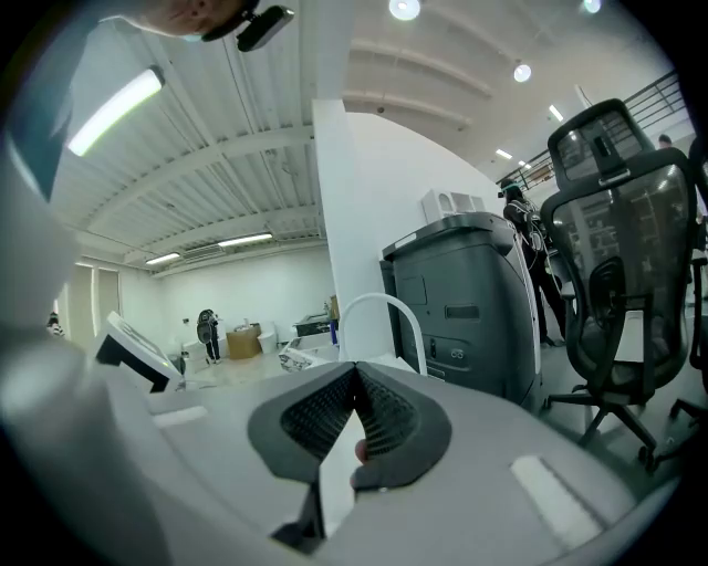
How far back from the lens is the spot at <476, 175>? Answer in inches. About 89.1 inches
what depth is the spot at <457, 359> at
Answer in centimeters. About 52.0 centimeters
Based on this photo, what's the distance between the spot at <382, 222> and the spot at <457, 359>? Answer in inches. About 61.7 inches
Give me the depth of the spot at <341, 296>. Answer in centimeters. About 79.6 centimeters
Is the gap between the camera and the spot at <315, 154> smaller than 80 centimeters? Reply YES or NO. NO
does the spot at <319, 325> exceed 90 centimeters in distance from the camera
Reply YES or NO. YES
